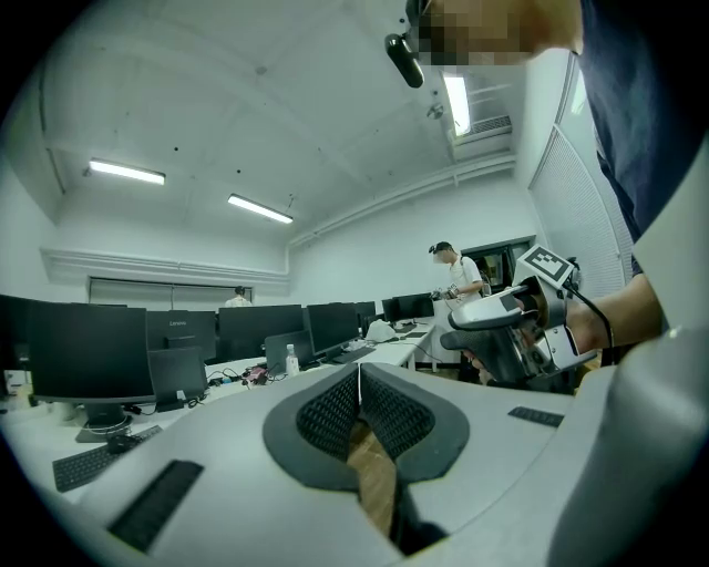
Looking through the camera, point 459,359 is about 81.3 in away.
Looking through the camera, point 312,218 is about 143.0 in away.
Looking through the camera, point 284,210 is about 127.1 in away.
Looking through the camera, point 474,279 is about 56.9 in away.
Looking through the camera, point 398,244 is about 108.4 in away.
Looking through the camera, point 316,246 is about 148.0 in away.
